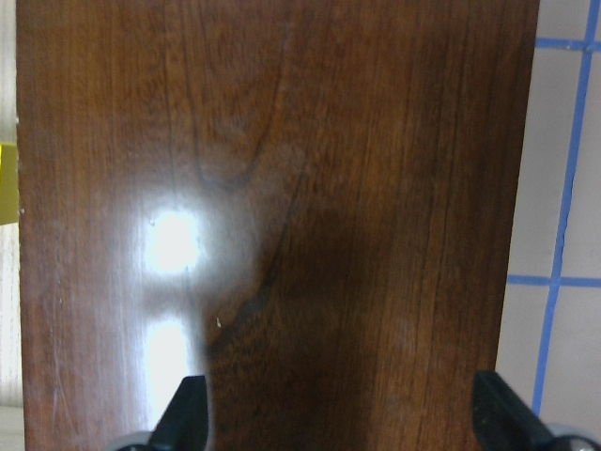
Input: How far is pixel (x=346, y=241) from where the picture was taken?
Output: Roughly 0.230m from the viewpoint.
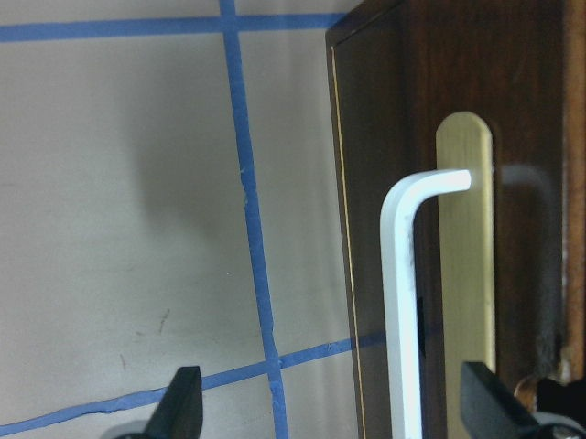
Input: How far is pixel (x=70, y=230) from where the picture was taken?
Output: Roughly 0.265m from the viewpoint.
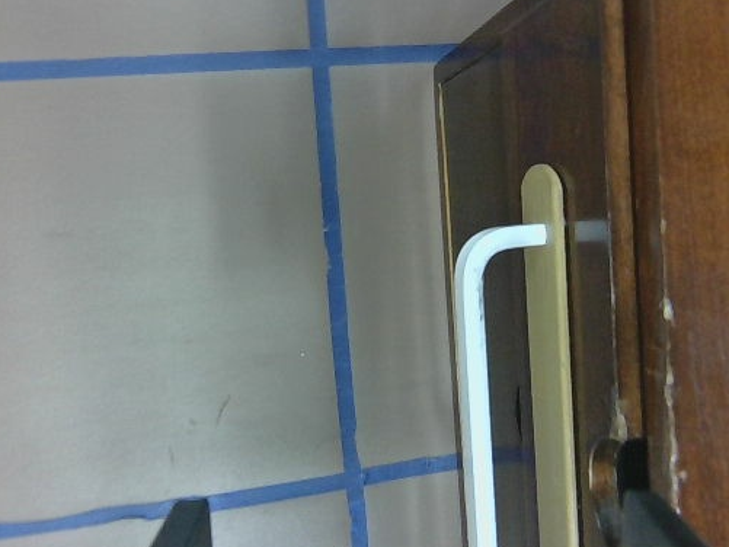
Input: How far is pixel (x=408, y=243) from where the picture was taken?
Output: Roughly 0.390m from the viewpoint.
